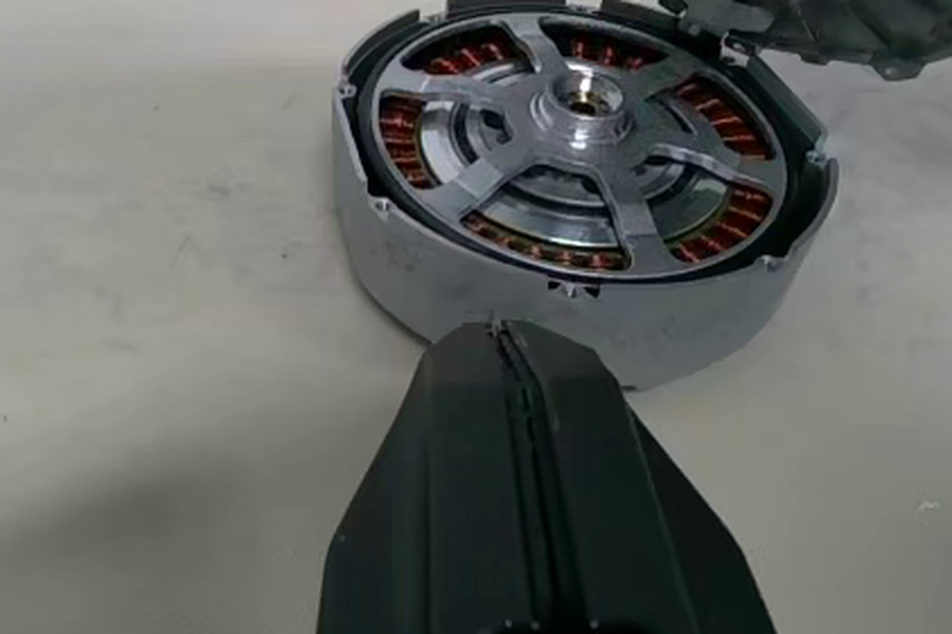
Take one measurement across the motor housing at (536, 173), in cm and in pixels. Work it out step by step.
Actual size ≈ 8.5 cm
Opposite edges: (335, 124), (813, 241)
Size in the image = √((813 - 335)² + (241 - 124)²) = 492 px
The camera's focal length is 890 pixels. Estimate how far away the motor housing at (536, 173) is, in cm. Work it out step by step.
Distance from the camera = focal length × actual size / size in the image = 890 × 8.5 / 492 = 15.4 cm
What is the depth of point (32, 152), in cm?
18.9
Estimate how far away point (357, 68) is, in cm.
17.4
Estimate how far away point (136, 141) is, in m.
0.194
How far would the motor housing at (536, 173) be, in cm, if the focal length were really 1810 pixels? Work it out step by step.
Distance from the camera = focal length × actual size / size in the image = 1810 × 8.5 / 492 = 31.3 cm
